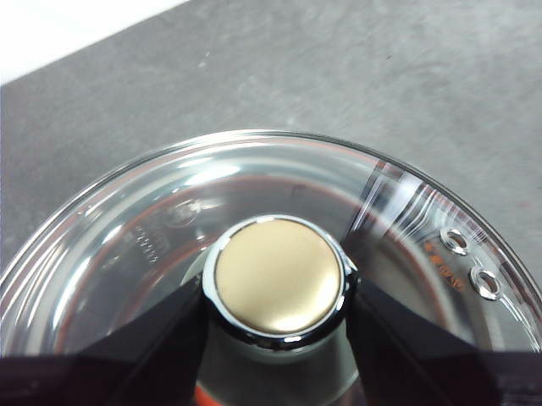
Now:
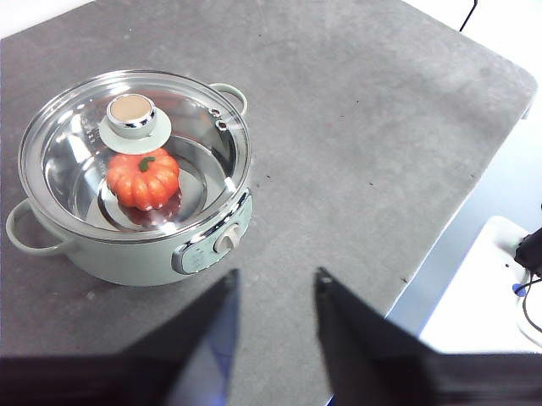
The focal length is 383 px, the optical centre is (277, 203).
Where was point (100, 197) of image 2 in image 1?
hidden
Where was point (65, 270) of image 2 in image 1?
out of view
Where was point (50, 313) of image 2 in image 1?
out of view
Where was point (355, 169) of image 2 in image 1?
out of view
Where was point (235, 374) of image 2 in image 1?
out of view
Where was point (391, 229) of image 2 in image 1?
out of view
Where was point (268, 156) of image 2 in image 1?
hidden
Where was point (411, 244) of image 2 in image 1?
out of view
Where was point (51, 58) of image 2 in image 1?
[98, 99]
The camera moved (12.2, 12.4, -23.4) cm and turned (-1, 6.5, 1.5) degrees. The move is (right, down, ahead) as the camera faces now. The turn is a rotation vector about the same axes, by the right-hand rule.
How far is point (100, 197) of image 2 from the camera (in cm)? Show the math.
Match in image 1: hidden, so can't triangulate
Depth ≈ 47.6 cm
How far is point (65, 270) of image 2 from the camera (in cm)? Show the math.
Match in image 1: out of view, so can't triangulate
Depth ≈ 48.7 cm
